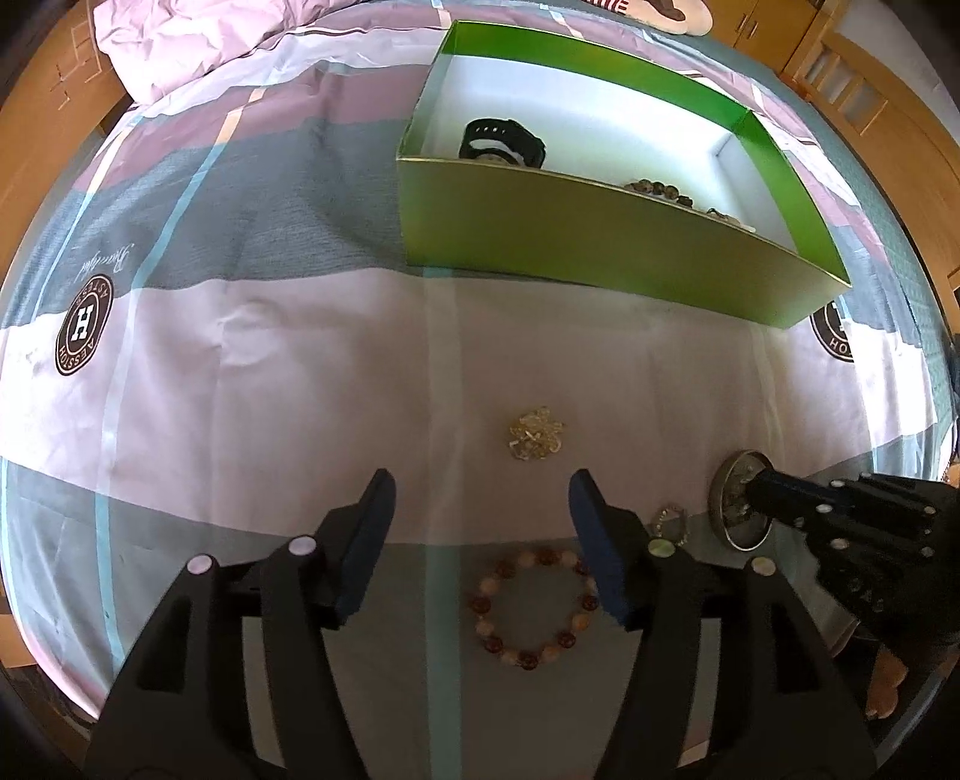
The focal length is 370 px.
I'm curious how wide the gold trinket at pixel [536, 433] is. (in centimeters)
2.6 cm.
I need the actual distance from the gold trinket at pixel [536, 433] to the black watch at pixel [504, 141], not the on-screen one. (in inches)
7.7 in.
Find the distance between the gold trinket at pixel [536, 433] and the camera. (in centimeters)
15.1 cm.
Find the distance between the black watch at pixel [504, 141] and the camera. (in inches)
8.4 in.
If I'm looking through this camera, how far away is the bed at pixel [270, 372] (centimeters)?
15.5 cm.
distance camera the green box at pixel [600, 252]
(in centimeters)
16.1 cm.
